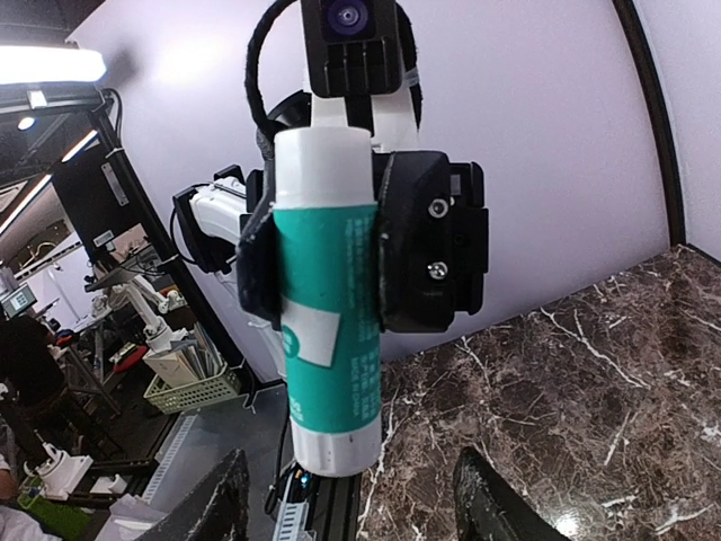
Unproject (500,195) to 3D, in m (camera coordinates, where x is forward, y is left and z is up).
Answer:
(0.646, -0.270, 0.135)

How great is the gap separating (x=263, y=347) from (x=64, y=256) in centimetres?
349.5

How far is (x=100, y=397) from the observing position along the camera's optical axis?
9.349 feet

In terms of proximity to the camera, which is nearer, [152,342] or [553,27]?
[553,27]

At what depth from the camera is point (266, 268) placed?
0.080 m

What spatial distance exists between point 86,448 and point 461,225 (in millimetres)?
3107

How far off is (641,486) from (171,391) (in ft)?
3.159

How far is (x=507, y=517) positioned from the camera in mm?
63

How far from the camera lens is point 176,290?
4.040ft

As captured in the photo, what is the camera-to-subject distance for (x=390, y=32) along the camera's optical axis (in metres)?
0.126

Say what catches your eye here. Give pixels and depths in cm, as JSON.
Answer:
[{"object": "glue stick", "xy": [329, 293], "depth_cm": 7.8}]

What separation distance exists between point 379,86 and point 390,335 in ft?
2.136

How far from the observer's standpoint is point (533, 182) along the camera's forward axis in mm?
630

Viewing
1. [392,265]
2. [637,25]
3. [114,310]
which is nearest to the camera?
[392,265]

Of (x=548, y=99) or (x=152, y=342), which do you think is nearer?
(x=548, y=99)

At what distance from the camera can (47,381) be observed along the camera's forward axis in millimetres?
1986

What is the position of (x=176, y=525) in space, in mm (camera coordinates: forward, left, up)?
(60, 35, -51)

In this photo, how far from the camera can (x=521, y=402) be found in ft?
1.633
